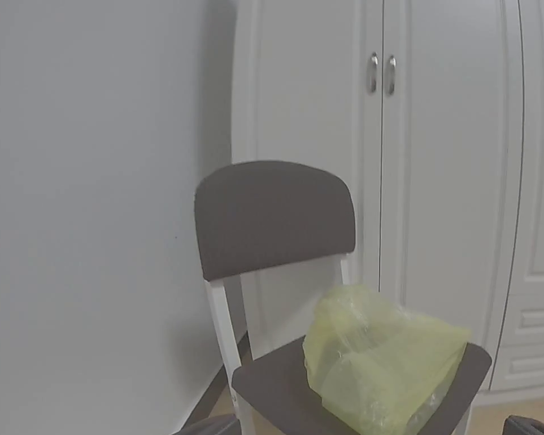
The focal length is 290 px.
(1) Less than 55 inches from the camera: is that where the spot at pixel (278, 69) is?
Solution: yes
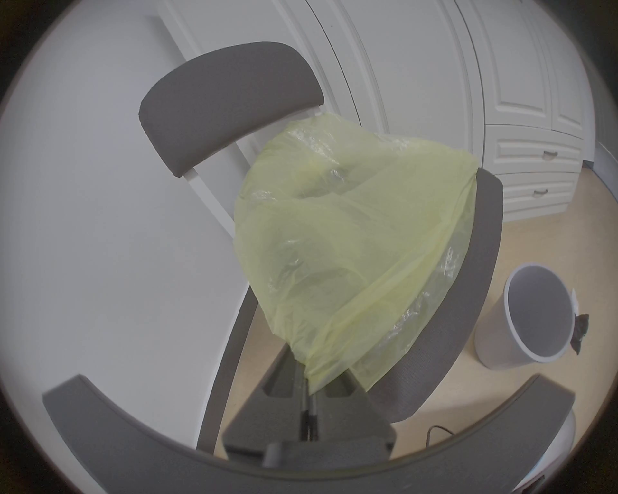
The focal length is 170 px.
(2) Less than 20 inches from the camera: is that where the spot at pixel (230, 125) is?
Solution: yes
